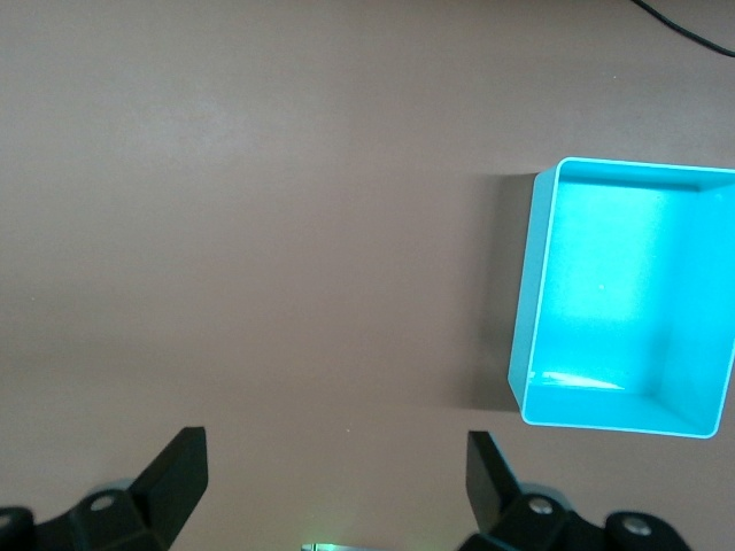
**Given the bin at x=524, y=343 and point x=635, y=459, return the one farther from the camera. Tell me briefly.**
As for the bin at x=524, y=343 and point x=635, y=459, the farther away is point x=635, y=459.

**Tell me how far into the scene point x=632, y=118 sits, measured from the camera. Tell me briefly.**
The camera sees point x=632, y=118 at a depth of 58.0 cm.

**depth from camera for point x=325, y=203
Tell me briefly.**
Looking through the camera, point x=325, y=203 is about 60.9 cm away.

